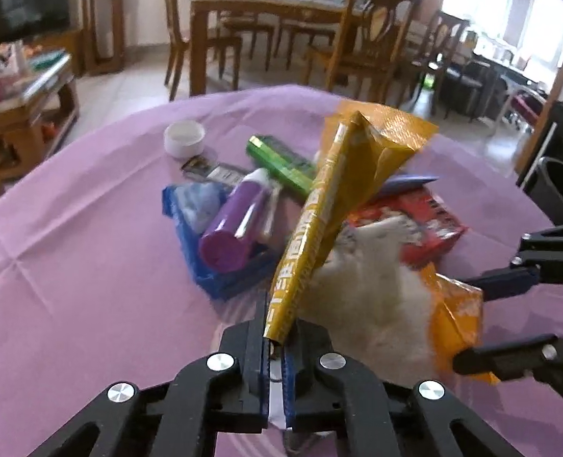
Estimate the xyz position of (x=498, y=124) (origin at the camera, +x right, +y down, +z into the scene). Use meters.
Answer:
(2.498, -1.179, 2.848)

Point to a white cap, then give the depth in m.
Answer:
(184,138), 0.299 m

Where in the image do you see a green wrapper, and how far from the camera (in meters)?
[278,160], 0.257 meters

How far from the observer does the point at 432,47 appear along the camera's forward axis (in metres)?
2.319

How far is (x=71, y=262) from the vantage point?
0.181 metres

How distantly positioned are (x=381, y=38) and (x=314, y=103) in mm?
1590

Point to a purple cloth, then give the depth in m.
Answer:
(64,293), 0.165 m

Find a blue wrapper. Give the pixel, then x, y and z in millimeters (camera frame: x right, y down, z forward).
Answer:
(197,236), at (-50, 5, 185)

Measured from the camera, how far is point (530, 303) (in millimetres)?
207

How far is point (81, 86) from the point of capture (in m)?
2.123

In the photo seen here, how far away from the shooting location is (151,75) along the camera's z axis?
7.660 ft

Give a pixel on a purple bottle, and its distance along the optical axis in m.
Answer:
[231,226], 0.175 m

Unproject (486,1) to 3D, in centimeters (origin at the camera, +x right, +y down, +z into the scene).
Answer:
(278.4, -299.6, 270.8)

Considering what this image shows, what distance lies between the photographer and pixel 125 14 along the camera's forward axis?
239.0 cm

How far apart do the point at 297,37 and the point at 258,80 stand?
87.3cm

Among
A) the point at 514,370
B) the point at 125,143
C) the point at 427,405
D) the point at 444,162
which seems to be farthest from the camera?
the point at 444,162

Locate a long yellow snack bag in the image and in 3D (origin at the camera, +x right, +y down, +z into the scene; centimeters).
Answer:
(349, 180), at (2.8, -1.9, 12.6)

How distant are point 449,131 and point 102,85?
297.3cm

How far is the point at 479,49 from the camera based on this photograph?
100.55 inches

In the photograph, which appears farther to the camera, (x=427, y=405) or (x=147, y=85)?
(x=147, y=85)

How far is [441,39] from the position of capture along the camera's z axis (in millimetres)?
2240

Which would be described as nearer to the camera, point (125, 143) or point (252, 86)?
point (125, 143)

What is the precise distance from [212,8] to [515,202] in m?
1.821
